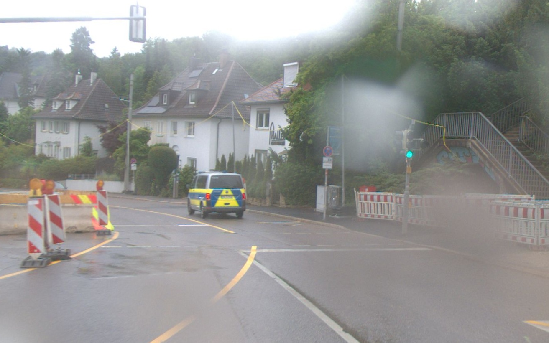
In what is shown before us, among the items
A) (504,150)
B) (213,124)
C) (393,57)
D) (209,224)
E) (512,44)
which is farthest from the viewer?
(213,124)

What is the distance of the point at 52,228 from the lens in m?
14.4

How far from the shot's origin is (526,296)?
391 inches

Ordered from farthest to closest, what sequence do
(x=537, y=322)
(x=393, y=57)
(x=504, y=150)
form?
1. (x=393, y=57)
2. (x=504, y=150)
3. (x=537, y=322)

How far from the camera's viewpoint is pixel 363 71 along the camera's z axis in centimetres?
3223

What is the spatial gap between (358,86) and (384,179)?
417 cm

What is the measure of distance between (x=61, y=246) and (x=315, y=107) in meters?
18.7

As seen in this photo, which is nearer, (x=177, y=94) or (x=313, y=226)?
(x=313, y=226)

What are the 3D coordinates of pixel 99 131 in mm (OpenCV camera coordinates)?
(-20357, -4424, 80306)

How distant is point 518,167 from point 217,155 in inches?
1305

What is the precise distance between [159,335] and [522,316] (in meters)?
4.56

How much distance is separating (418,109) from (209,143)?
2507 cm

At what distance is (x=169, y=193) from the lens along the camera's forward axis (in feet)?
173

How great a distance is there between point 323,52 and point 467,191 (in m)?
8.77

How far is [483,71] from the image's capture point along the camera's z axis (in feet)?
95.0

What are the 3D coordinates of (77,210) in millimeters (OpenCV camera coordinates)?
(-6184, 1180, 21603)

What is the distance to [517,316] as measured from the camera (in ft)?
27.4

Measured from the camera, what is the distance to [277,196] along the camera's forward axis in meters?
38.6

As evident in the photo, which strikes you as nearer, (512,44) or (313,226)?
(313,226)

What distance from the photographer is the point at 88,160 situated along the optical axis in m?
74.2

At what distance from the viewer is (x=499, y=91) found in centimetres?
2887

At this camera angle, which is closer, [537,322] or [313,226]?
[537,322]

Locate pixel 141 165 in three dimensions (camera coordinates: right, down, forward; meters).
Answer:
(-11.16, -0.44, 57.57)
